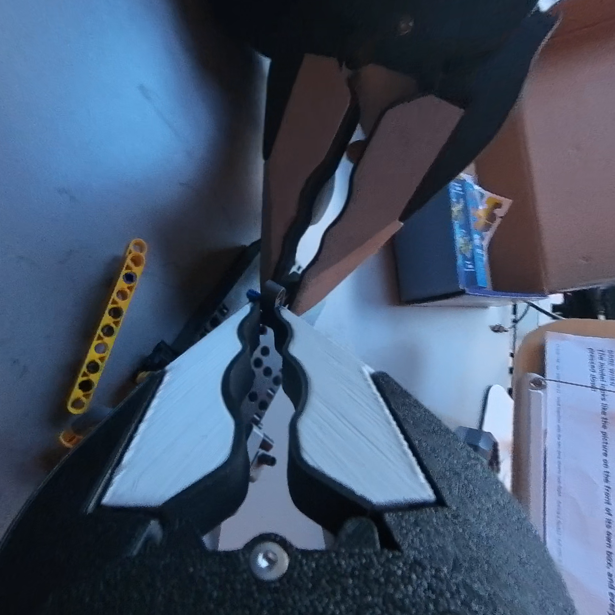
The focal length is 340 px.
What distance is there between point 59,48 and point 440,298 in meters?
0.292

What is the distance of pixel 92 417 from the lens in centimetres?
13.7

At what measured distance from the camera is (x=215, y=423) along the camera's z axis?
7.6cm

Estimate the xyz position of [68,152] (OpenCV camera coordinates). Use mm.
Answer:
(-111, -70, 155)

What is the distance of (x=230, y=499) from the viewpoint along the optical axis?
66 millimetres

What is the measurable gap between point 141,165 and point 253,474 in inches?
6.61

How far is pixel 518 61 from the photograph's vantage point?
131mm

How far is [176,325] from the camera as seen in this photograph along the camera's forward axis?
0.175 meters

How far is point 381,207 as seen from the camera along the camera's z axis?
5.54 inches

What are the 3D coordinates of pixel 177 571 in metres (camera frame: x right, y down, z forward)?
(-0.019, 0.039, 0.044)

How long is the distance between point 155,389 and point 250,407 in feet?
0.302

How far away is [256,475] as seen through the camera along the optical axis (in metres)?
0.157

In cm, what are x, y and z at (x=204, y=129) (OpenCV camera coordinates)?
(-6.3, -10.4, 21.2)

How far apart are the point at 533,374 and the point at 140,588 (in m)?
0.377

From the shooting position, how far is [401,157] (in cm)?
13.9

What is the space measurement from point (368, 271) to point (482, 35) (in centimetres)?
18.6

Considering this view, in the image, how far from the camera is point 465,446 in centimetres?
7.7

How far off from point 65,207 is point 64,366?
7.2 centimetres
